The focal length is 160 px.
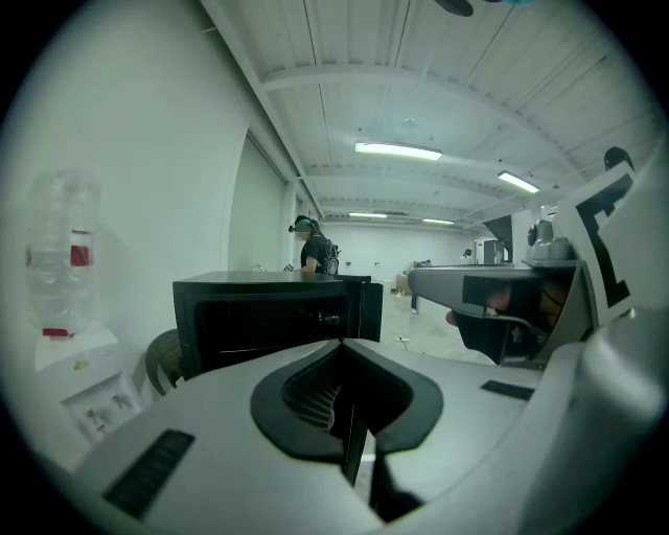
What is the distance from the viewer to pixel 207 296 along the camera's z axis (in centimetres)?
21.9

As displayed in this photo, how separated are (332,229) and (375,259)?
1.509 meters

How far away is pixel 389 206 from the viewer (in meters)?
4.091

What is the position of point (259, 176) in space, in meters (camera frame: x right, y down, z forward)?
(-1.009, -1.191, 1.804)

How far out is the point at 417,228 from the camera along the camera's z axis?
4.297 meters

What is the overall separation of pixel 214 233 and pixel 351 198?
376.2 centimetres

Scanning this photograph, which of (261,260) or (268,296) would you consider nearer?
(268,296)

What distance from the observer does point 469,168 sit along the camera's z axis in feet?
6.891

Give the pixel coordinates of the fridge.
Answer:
(273, 320)

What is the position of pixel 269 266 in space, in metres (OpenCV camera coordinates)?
(-1.035, 0.019, 2.332)

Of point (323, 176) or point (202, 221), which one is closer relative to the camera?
point (202, 221)

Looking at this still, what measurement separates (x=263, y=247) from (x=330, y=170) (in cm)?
196.1

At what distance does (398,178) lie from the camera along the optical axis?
2.698m

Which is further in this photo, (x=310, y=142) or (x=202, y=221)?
(x=310, y=142)

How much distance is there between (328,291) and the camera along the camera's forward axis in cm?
32.9

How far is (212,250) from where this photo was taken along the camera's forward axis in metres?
1.008

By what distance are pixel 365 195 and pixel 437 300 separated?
4.312 m

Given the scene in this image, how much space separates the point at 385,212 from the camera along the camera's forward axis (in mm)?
4198
